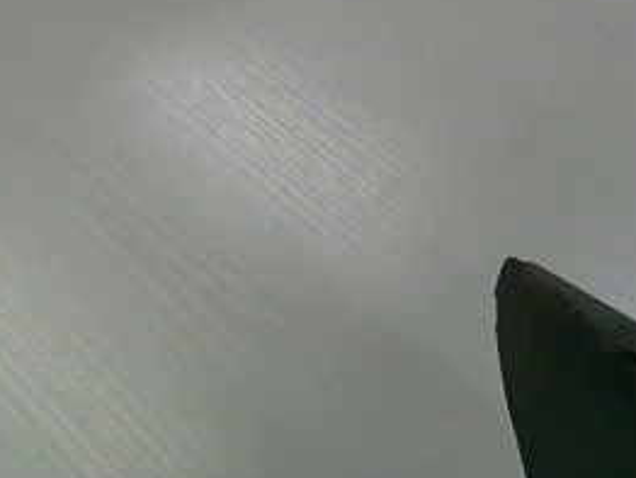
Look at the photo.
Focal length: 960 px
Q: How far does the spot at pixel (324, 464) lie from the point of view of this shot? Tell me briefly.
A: I'd say 0.310m.
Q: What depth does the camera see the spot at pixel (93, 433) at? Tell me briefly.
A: About 0.325m from the camera.
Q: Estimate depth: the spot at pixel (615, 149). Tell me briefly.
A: It's 0.309m away.
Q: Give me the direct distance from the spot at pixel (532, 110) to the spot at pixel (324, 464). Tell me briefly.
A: Somewhere around 0.132m.
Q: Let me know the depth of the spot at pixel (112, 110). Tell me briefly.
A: That's 0.342m.
